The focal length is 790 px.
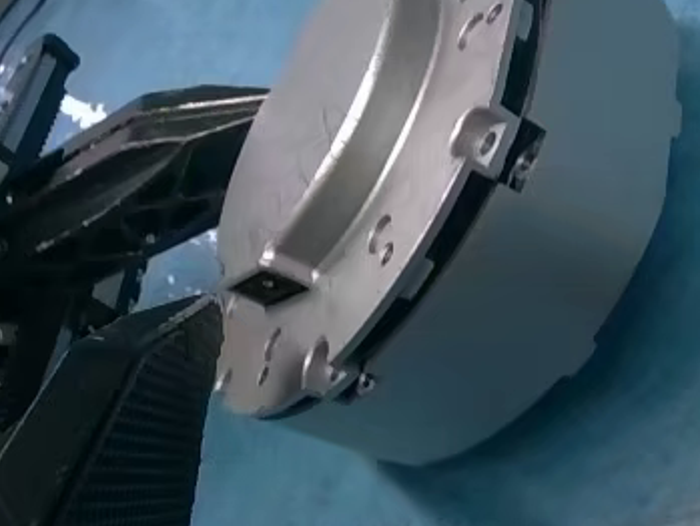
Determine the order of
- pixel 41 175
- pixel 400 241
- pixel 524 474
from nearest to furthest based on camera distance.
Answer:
1. pixel 400 241
2. pixel 524 474
3. pixel 41 175

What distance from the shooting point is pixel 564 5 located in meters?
0.106

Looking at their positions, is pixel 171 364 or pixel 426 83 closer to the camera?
pixel 171 364

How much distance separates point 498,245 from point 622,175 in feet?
0.073

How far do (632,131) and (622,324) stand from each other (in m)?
0.036

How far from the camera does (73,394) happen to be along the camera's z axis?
0.075 m

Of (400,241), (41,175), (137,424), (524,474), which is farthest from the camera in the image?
(41,175)

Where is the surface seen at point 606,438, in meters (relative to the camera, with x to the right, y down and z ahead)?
(0.041, 0.028, 0.125)

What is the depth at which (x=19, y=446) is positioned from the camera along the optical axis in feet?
0.228

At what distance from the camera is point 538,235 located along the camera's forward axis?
10.1 centimetres

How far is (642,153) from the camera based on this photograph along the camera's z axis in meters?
0.109

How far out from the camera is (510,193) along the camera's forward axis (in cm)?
9.7

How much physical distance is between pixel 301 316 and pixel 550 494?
5.1 cm

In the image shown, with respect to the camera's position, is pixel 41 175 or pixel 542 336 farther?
pixel 41 175

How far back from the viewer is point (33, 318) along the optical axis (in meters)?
0.175

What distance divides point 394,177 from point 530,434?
0.055m

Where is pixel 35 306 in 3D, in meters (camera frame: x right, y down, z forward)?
(-0.068, 0.009, 0.175)

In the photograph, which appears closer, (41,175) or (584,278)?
(584,278)

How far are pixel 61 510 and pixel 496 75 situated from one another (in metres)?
0.069

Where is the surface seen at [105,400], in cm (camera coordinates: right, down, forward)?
(-2.2, 1.2, 7.3)

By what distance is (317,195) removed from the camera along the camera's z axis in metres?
0.111

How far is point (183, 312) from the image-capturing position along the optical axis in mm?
93

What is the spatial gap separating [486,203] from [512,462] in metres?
0.059
